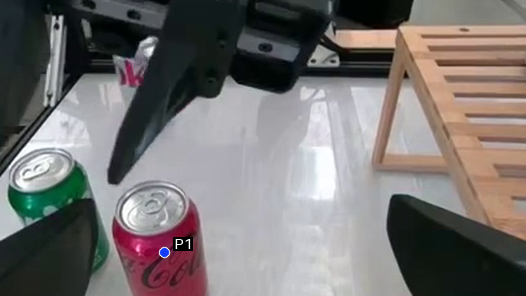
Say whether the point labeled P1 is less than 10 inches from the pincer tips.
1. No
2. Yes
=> 2
